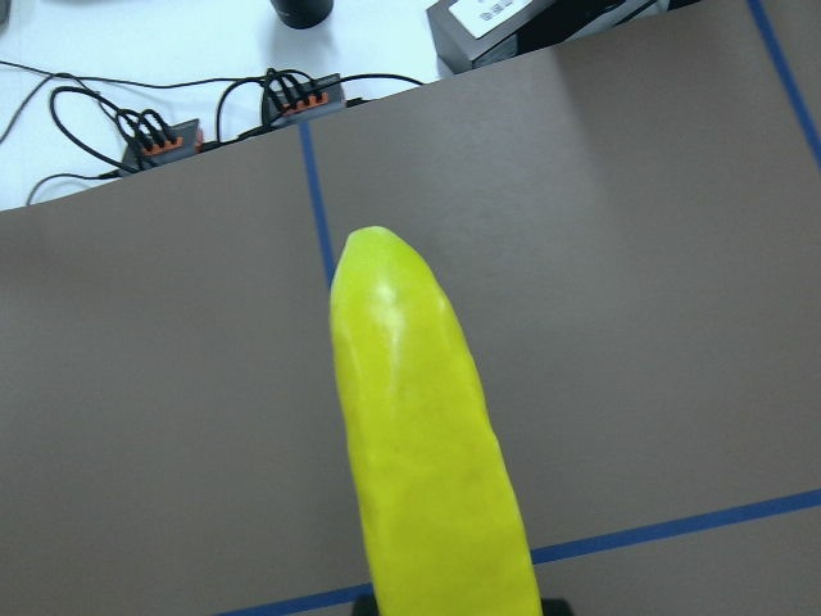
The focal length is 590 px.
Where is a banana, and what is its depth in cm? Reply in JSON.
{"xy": [443, 529], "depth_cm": 12.7}
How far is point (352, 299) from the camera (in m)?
0.151
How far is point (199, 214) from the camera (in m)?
0.544
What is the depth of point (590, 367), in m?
0.445
